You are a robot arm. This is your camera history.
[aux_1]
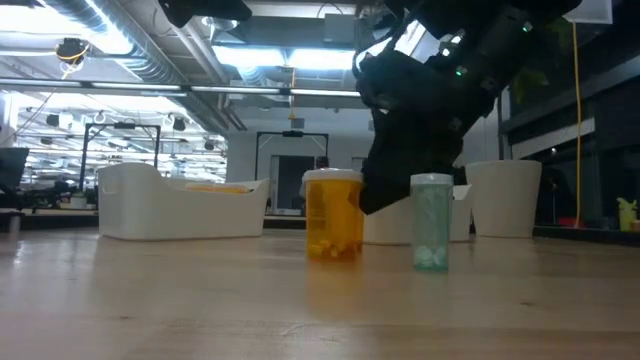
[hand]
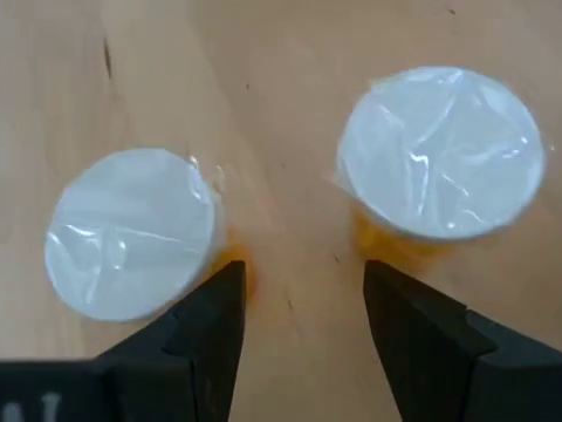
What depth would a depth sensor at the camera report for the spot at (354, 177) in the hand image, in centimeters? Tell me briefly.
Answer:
It's about 8.8 cm away.
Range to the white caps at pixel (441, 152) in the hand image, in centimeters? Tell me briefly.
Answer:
8.7 cm or so.
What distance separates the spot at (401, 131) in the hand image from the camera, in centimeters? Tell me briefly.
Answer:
Roughly 9.0 cm from the viewpoint.
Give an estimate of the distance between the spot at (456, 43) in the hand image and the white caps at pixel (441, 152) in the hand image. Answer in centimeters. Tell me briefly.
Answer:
~11.5 cm
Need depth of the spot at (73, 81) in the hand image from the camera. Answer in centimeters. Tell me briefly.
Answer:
About 20.1 cm.
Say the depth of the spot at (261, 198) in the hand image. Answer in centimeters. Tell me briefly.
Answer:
Approximately 16.2 cm.
